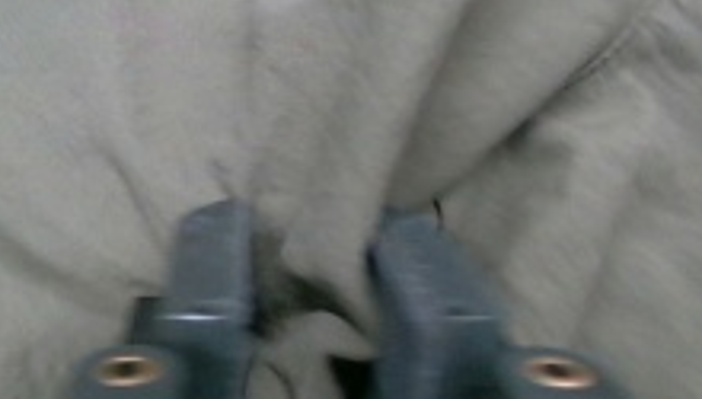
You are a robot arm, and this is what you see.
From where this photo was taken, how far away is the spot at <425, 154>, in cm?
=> Around 10.5 centimeters.
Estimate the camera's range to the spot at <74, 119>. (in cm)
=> Roughly 11.2 centimeters from the viewpoint.
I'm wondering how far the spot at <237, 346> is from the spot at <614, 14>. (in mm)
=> The distance is about 86 millimeters.
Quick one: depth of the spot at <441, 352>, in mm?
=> It's about 74 millimeters away.
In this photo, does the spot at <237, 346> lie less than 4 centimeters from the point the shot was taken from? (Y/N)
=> N
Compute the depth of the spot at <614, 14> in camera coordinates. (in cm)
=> 12.1 centimeters or so.
